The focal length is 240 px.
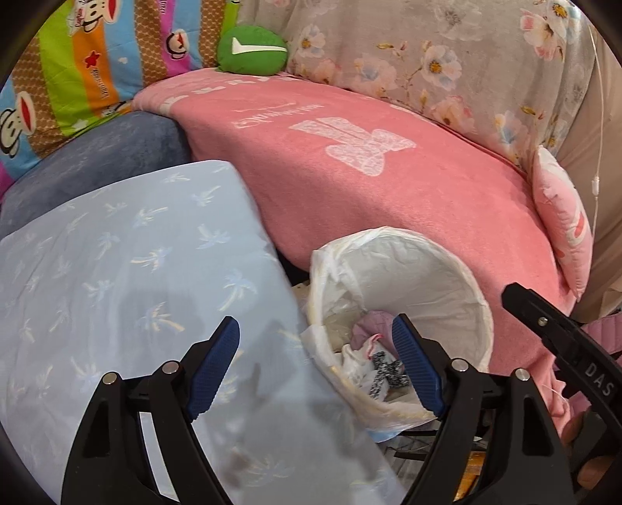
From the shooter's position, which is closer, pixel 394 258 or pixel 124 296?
pixel 124 296

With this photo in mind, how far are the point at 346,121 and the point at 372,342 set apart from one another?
19.64 inches

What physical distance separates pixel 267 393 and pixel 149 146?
697 mm

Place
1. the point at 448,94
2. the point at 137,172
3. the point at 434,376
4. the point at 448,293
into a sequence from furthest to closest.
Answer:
the point at 448,94 → the point at 137,172 → the point at 448,293 → the point at 434,376

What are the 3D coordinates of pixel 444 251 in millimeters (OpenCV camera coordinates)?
(185, -3, 309)

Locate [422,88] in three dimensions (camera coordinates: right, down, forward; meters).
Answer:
(0.399, -0.621, 0.674)

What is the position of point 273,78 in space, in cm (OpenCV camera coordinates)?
(-18.3, -74.8, 80.7)

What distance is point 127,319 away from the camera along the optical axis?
18.7 cm

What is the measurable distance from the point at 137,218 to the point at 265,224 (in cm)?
27.4

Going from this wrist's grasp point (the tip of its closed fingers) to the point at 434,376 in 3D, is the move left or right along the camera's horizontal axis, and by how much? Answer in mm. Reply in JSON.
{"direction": "right", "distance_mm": 42}

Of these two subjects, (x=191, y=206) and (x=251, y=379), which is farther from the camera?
(x=191, y=206)

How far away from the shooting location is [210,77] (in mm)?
725

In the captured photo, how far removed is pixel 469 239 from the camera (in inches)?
12.27

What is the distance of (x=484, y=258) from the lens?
293 millimetres

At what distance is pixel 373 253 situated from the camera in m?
0.341

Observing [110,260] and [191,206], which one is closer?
[110,260]

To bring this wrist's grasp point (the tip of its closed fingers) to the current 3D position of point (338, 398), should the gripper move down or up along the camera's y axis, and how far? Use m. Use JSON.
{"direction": "down", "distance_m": 0.095}

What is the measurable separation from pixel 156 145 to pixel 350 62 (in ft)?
2.652

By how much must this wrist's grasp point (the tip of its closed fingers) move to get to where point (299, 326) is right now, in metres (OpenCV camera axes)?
(-0.017, 0.037, 0.096)

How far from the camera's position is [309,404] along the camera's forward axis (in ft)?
0.584

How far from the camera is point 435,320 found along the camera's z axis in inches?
13.71

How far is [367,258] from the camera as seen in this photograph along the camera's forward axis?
1.129 feet

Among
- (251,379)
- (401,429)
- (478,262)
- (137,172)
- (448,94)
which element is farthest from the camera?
(448,94)

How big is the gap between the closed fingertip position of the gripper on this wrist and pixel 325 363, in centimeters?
8.6

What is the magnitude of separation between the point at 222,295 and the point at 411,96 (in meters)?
0.943

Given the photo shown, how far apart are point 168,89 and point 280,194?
71.6 cm

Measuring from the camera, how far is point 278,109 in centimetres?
51.6
